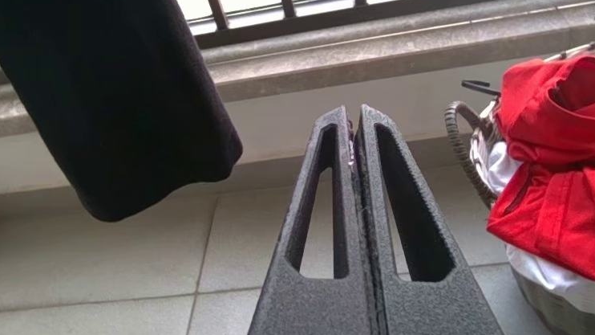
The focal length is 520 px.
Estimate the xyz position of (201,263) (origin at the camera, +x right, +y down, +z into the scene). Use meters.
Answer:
(-0.185, 0.183, 1.013)

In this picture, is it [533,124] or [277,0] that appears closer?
[533,124]

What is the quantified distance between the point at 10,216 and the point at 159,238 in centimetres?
41.9

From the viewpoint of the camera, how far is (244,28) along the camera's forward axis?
94.9cm

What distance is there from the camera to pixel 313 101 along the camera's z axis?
950 mm

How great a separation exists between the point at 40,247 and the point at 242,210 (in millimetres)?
460

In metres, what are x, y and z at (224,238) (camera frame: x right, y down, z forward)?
(-0.147, 0.139, 1.045)

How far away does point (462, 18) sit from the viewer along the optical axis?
900mm

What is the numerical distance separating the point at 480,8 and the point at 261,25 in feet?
1.283

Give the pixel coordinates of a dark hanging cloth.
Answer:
[57,10]

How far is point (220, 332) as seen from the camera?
0.900 meters

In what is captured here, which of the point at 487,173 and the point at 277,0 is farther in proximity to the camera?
the point at 277,0

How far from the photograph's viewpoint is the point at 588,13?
0.841m

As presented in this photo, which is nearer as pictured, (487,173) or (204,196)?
(487,173)

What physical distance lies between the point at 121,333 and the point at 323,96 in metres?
0.557

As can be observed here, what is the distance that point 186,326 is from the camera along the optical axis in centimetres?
92.4

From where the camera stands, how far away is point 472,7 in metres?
0.898

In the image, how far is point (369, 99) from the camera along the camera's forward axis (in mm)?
947
